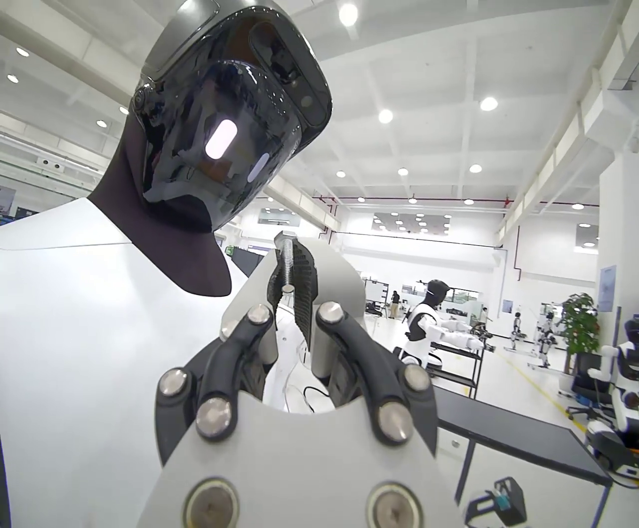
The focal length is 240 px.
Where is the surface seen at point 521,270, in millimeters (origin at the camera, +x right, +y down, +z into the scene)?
(5715, 381, 5950)

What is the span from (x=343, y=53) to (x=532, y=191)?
462.2 cm

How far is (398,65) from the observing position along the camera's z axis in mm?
3532

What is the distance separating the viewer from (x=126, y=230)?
0.212m

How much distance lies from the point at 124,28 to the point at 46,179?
291.6 centimetres

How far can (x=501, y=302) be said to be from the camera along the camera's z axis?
608.4cm

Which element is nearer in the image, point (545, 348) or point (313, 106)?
point (313, 106)

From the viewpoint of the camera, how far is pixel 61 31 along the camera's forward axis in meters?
3.066

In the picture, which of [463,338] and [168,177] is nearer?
[168,177]

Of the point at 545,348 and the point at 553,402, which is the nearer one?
the point at 553,402

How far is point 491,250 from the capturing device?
6.479 m

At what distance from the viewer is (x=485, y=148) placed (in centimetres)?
454.7

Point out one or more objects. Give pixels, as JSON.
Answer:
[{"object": "threaded bolt", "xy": [286, 270]}]

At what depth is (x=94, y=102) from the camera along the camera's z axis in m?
4.223

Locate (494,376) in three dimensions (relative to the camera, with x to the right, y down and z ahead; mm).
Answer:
(3354, 2124, 3999)

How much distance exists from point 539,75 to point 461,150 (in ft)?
6.014

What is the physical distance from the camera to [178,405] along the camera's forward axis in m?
0.064

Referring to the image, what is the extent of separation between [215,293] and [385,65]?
15.441ft
